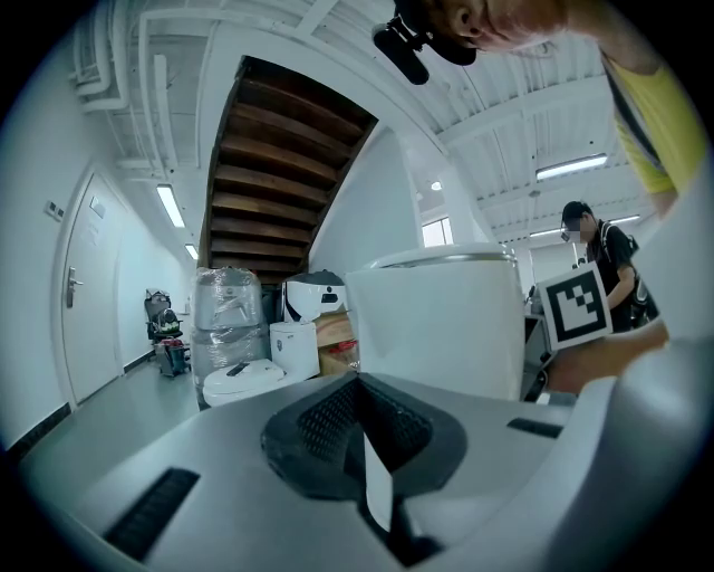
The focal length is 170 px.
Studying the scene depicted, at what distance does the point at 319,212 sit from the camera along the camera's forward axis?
1.968 meters

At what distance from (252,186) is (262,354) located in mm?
1547

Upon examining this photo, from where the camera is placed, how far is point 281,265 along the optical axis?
2.358 m

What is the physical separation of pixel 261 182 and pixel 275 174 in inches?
7.16

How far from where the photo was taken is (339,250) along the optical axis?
1929mm

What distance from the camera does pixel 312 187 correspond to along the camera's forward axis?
5.617 feet

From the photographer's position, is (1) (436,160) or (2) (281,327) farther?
(1) (436,160)

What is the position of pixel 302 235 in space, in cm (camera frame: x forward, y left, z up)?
(212.7, 72.4, 69.3)

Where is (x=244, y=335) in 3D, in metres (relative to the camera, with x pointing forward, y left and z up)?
(1.066, 0.817, -0.354)

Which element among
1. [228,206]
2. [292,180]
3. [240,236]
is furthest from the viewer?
[240,236]

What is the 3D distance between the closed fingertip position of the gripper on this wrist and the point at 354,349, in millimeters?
1199

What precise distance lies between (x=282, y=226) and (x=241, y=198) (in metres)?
0.608

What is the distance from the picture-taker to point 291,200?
172.2cm

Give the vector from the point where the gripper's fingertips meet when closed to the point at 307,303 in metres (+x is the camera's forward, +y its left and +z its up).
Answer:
(1.257, 0.424, -0.082)

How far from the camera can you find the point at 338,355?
114.2cm

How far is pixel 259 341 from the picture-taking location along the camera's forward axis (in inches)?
44.52

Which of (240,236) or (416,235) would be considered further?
(240,236)

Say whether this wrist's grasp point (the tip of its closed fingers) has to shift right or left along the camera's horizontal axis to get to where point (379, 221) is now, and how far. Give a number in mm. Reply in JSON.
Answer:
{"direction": "right", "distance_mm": 196}

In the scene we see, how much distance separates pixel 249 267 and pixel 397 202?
2016 mm

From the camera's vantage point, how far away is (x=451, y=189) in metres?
1.698

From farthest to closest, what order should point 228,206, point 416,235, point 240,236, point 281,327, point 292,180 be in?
point 240,236, point 292,180, point 228,206, point 416,235, point 281,327

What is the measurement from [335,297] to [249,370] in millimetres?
904

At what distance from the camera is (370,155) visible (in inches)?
60.03

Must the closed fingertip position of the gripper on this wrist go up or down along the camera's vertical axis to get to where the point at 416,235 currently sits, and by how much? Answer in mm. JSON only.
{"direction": "up", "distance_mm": 441}

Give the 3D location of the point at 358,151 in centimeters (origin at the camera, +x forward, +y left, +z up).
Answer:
(146.2, -1.5, 140.5)

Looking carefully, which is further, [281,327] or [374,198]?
[374,198]

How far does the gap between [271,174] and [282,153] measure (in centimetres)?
25.4
